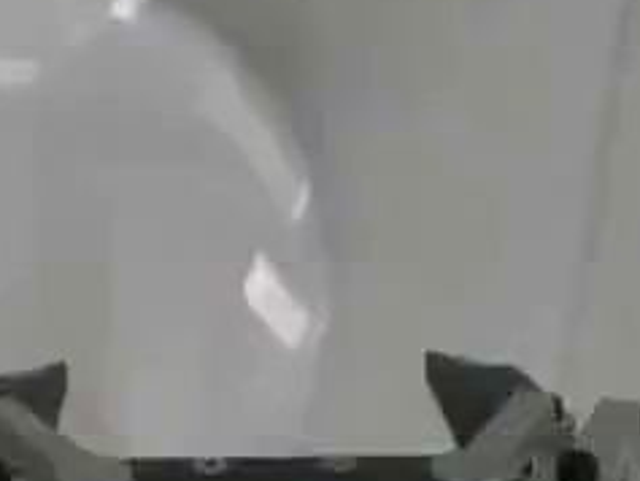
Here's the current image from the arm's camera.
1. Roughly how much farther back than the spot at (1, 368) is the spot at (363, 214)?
Around 0.085 metres, I think.
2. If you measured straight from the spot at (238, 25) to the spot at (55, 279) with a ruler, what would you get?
Roughly 0.156 metres in a straight line.
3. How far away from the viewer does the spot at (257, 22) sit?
I'd estimate 0.444 metres.
